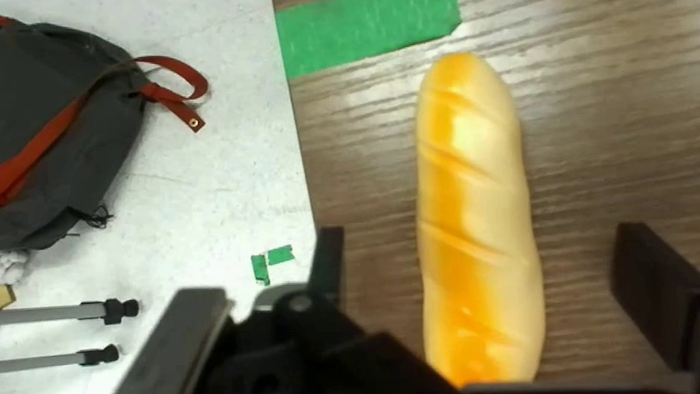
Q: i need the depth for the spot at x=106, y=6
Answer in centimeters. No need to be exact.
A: Somewhere near 100 centimetres.
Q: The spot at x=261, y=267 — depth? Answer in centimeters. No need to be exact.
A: Approximately 92 centimetres.
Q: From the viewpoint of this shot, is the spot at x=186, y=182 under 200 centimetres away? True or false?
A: True.
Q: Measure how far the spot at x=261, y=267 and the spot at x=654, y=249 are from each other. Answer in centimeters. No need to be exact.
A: About 81 centimetres, straight-line.
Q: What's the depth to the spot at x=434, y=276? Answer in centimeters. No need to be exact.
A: 17 centimetres, roughly.
